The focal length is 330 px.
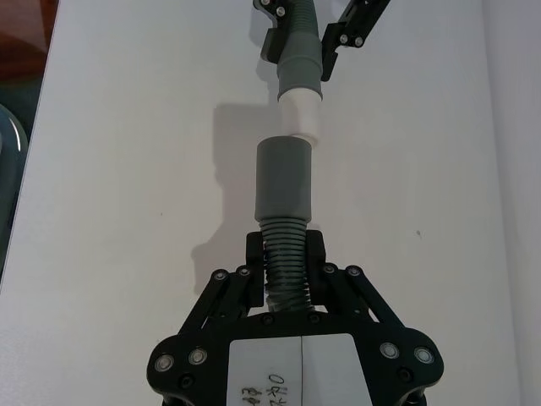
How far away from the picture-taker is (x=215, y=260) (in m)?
0.215

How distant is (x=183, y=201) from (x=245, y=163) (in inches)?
2.13

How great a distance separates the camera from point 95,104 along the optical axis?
20.4cm

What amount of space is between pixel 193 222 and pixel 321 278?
3.96 inches

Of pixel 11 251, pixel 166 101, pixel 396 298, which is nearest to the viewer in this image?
pixel 11 251

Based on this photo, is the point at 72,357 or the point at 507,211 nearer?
the point at 72,357

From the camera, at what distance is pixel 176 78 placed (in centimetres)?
23.5

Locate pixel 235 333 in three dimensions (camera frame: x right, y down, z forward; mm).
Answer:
(-13, 45, 114)

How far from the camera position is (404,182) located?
0.329 m

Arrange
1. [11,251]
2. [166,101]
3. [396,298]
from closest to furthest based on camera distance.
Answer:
[11,251]
[166,101]
[396,298]

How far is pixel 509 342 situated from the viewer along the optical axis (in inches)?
13.55

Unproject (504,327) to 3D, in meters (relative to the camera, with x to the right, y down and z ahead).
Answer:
(0.244, 0.131, 0.346)

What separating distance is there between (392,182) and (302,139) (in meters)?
0.182

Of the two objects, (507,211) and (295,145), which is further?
(507,211)

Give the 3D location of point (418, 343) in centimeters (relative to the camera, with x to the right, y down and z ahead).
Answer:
(4.8, 4.6, 10.8)

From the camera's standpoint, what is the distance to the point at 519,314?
0.352 metres

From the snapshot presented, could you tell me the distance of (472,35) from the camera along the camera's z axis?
0.393 metres

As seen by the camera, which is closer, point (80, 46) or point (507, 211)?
point (80, 46)

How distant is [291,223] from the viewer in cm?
16.1

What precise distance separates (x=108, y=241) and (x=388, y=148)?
0.851 ft

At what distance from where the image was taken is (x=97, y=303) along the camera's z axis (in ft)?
0.584

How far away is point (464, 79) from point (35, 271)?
17.19 inches

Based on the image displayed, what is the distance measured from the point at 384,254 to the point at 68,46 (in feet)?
0.933
